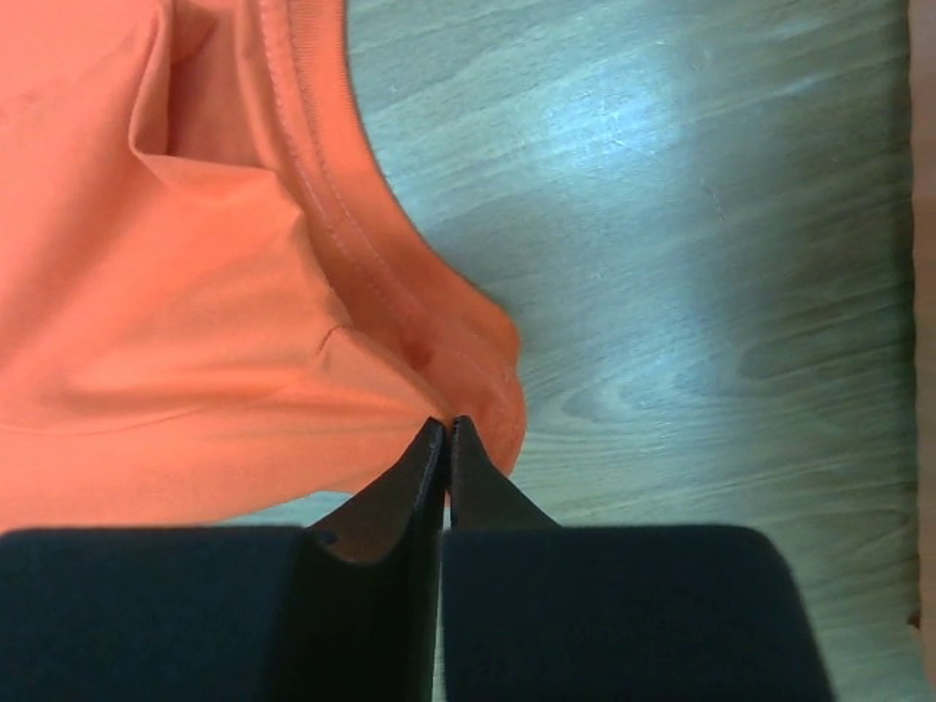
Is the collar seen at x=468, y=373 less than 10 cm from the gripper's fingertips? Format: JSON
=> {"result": true}
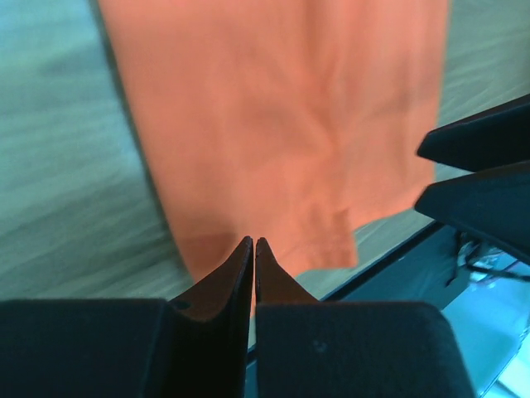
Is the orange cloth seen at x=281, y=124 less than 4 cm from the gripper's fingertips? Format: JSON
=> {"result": false}
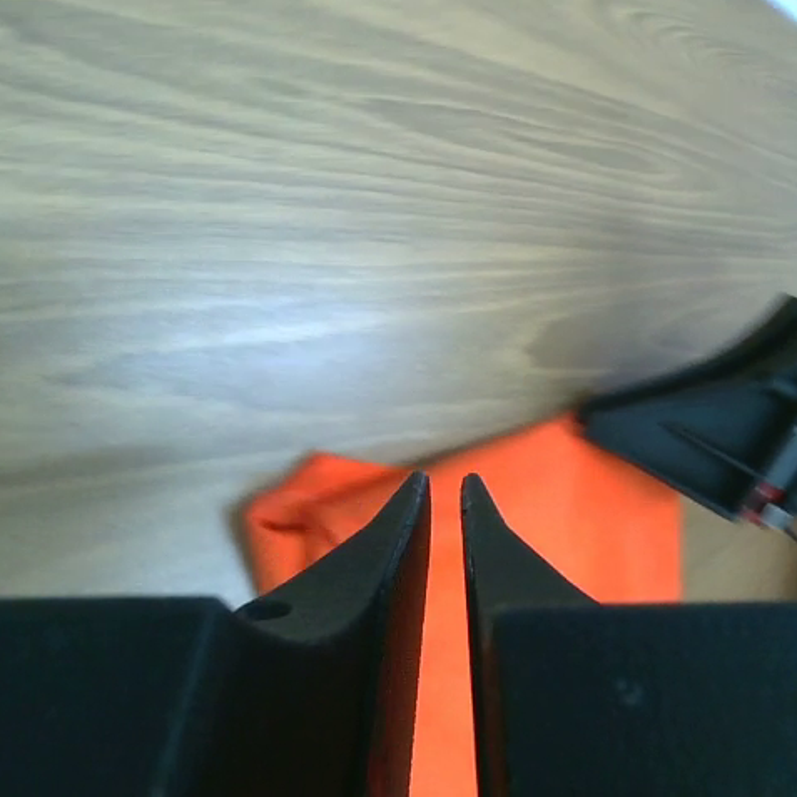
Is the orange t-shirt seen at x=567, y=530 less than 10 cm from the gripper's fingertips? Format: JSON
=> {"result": false}
